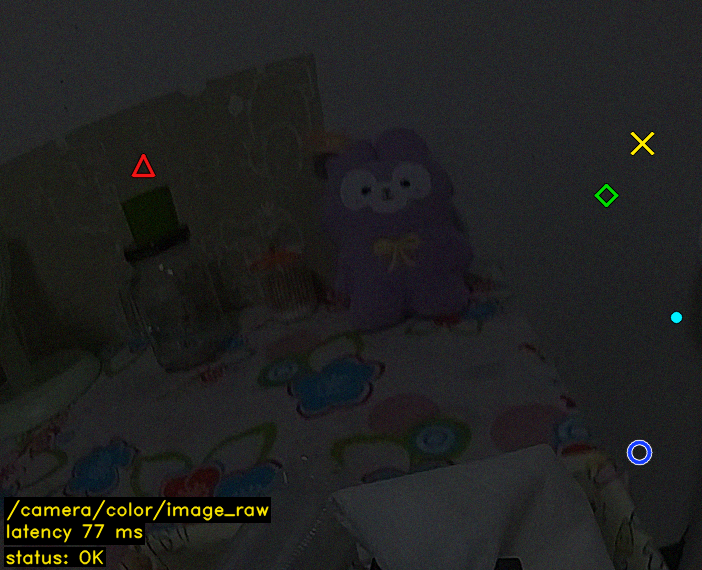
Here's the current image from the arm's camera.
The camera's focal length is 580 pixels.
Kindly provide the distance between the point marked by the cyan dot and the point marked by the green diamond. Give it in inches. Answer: ~9 inches
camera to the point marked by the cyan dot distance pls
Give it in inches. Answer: ~29 inches
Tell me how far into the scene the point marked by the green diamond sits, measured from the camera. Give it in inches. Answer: ~27 inches
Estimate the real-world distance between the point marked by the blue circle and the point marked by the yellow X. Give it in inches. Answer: ~19 inches
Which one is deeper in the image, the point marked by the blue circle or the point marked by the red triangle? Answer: the point marked by the blue circle
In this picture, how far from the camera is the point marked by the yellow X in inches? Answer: ~26 inches
